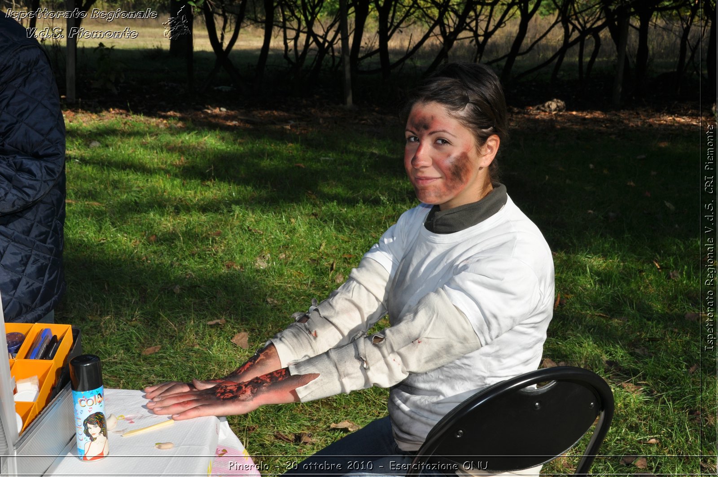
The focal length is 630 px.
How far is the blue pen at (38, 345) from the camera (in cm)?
154.5
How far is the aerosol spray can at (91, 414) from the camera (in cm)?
141.3
